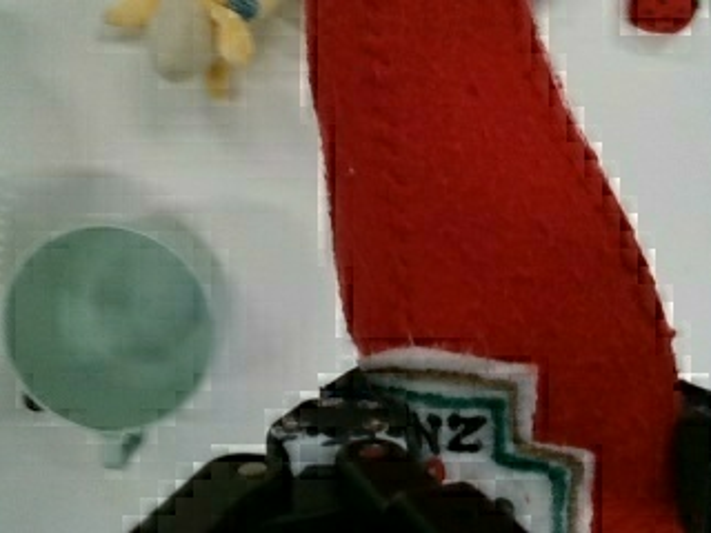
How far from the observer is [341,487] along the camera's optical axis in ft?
0.341

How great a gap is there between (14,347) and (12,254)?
67mm

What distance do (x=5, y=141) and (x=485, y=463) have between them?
462mm

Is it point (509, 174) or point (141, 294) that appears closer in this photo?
point (509, 174)

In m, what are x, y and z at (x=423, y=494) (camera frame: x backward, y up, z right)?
(-0.088, -0.029, 0.009)

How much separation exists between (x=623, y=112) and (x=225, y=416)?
0.339 meters

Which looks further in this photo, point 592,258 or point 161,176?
point 161,176

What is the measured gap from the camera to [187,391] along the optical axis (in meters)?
0.463

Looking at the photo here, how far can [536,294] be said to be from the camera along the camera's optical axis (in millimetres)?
136

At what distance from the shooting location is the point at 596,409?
136 mm

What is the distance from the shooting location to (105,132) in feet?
1.579

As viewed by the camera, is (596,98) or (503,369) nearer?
(503,369)

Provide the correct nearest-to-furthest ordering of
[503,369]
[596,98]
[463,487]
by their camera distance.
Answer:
[463,487], [503,369], [596,98]

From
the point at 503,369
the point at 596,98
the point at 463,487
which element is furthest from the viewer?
the point at 596,98

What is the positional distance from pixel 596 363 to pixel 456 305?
3.0 cm

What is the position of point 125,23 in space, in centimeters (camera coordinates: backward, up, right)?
(-47.9, 16.9, -15.9)

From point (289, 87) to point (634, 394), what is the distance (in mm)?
384

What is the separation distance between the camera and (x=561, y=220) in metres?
0.136

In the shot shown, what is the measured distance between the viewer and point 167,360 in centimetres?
46.7

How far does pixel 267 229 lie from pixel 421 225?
34.6 cm

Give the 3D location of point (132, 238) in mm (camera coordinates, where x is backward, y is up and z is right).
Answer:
(-472, 19, -152)

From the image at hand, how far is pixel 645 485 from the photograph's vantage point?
0.447ft

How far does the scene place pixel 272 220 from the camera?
18.64 inches
